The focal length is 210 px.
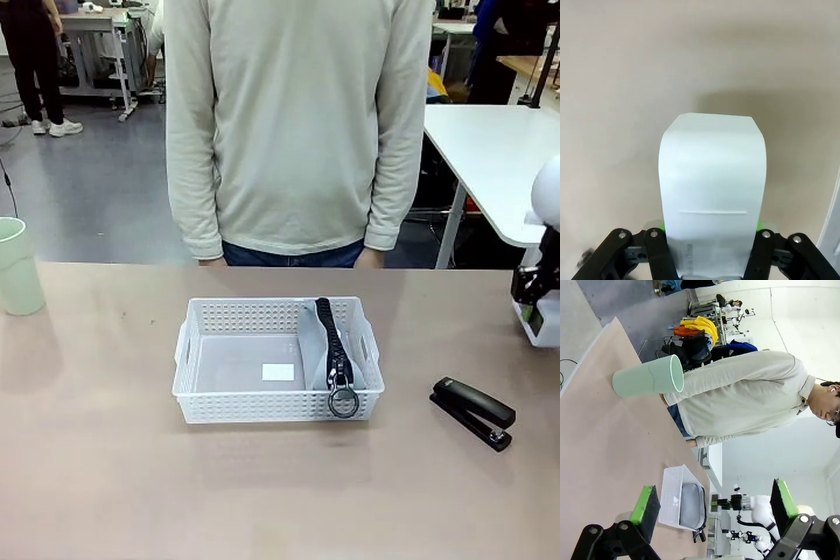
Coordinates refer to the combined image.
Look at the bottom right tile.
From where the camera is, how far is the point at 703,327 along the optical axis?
2.338 meters

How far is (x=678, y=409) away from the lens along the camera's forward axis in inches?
38.18

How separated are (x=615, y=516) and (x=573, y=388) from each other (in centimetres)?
29.5

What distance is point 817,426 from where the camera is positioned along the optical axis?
2.631 metres

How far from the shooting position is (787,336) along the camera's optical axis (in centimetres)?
428.6

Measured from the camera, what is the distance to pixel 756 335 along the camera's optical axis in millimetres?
4558

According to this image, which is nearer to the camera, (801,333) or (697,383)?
(697,383)

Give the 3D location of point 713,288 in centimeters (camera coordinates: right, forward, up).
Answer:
(33.8, 448.5, 321.9)

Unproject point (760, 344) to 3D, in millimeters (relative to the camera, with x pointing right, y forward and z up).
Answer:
(1337, 4364, 1676)

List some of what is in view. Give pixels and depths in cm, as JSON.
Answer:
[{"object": "cup", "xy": [647, 377], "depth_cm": 44.4}]

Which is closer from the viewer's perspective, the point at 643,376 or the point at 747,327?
the point at 643,376

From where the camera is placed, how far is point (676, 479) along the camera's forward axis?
2.263 feet

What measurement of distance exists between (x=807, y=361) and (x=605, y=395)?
13.925 feet

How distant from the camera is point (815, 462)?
10.661 feet

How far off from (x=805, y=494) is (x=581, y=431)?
12.601ft

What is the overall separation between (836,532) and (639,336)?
2.486 m

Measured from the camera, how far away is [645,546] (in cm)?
7.7
